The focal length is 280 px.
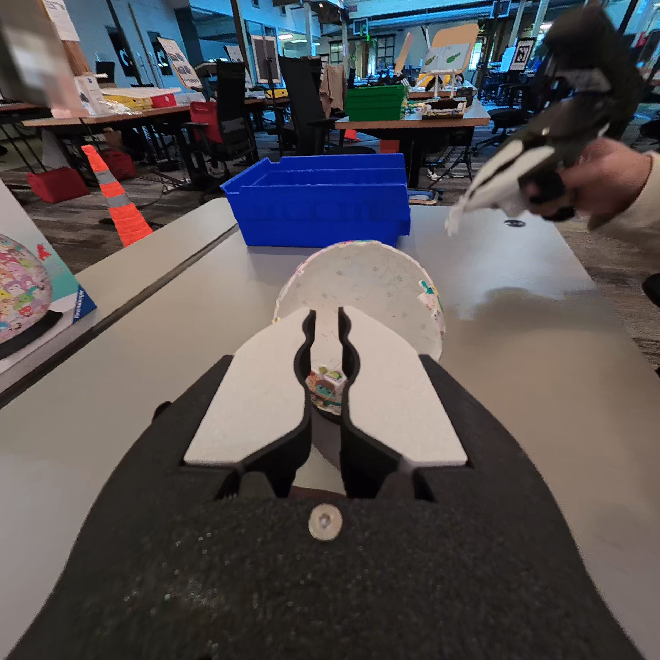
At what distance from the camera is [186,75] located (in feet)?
10.251

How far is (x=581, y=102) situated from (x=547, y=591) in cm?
43.3

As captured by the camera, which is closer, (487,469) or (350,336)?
(487,469)

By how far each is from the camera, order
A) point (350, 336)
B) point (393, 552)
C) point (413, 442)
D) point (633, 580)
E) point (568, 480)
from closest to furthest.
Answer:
point (393, 552) → point (413, 442) → point (350, 336) → point (633, 580) → point (568, 480)

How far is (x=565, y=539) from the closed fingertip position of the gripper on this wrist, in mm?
113

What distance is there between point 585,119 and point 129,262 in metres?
0.641

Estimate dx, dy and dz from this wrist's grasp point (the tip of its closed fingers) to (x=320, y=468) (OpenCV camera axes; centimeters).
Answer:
(-0.6, 11.3, 6.3)

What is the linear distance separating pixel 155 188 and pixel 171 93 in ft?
3.800

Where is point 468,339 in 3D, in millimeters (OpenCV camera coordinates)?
(147, 10, 295)

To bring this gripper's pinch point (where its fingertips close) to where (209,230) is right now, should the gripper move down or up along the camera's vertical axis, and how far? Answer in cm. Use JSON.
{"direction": "up", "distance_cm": 19.4}

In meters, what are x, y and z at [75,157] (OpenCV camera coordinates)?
(-3.178, -2.148, 3.457)

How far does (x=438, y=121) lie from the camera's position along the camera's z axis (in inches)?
51.93

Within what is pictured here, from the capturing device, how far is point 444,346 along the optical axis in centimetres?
29.1

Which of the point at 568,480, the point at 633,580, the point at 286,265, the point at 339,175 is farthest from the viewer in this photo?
the point at 339,175

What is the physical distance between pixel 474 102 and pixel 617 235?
6.982 ft

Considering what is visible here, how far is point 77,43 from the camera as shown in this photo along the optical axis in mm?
3877

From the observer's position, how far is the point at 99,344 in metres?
0.323

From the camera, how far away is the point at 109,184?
1.482m

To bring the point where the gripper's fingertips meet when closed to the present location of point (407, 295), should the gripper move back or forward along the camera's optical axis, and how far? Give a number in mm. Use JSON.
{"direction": "forward", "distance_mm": 34}

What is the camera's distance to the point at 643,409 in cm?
22.5

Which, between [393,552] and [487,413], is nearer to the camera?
[393,552]

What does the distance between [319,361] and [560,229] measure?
251.3cm

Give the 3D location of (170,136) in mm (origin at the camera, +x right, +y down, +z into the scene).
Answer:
(-2517, -3049, 4366)

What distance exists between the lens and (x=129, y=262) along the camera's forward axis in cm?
47.9

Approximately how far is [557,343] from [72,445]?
1.506 ft

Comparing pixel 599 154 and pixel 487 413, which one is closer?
pixel 487 413

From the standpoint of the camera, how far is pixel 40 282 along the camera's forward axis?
0.317m
